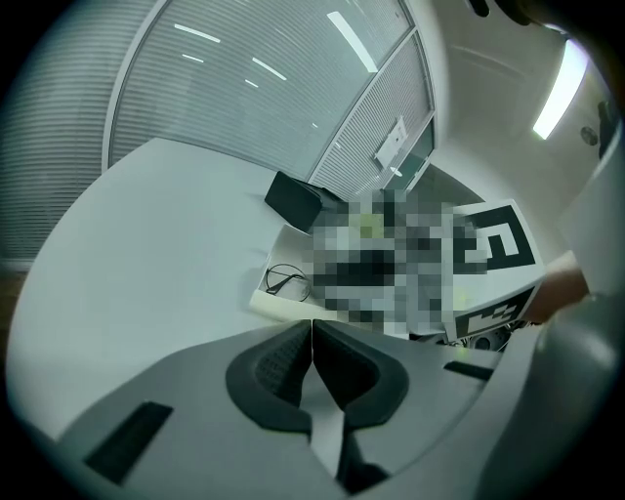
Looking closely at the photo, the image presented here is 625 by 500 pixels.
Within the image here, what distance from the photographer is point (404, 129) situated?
111.5 cm

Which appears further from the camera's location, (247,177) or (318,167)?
(318,167)

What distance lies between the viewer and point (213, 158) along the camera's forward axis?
1.386 ft

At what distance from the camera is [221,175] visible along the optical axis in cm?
33.9

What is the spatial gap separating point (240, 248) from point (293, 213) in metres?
0.16

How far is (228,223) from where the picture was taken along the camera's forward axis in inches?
8.22

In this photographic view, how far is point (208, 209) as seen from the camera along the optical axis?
20.6 centimetres

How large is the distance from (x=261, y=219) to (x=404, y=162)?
2284mm

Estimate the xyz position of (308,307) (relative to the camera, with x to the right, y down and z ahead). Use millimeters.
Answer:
(-5, 55, 137)

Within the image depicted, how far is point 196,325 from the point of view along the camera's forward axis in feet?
0.30

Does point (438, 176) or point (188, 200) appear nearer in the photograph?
point (188, 200)

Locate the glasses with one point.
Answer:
[286, 280]

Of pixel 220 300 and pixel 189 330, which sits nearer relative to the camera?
pixel 189 330

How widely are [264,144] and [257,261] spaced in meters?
0.75

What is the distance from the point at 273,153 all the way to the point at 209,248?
777mm

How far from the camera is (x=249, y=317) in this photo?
0.12m

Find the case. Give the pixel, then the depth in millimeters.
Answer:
(273, 304), 125 millimeters

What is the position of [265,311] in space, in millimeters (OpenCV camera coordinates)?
(-42, 54, 121)

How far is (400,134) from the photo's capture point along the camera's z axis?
1139 mm
